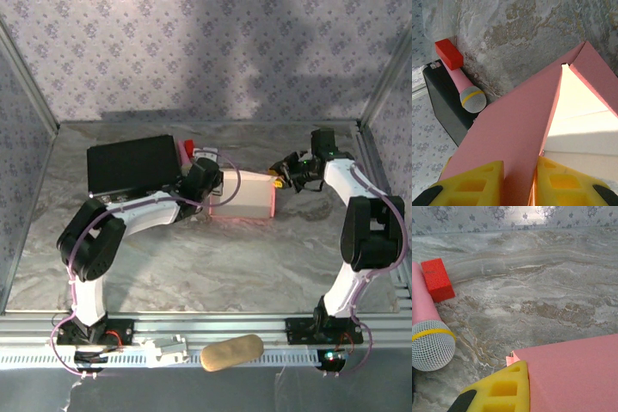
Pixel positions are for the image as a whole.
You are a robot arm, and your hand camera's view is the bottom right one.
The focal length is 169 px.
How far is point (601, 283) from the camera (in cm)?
31.3
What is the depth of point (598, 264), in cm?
34.1
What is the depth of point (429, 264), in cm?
25.0
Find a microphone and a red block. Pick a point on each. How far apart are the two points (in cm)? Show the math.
Microphone: at (425, 330), depth ≈ 17.3 cm
Red block: at (438, 280), depth ≈ 23.6 cm
Difference in the image plane ≈ 6.7 cm
Depth difference = 23.6 - 17.3 = 6.3 cm
Total distance = √(difference in the image plane² + depth difference²) = √(6.7² + 6.3²) = 9.2 cm
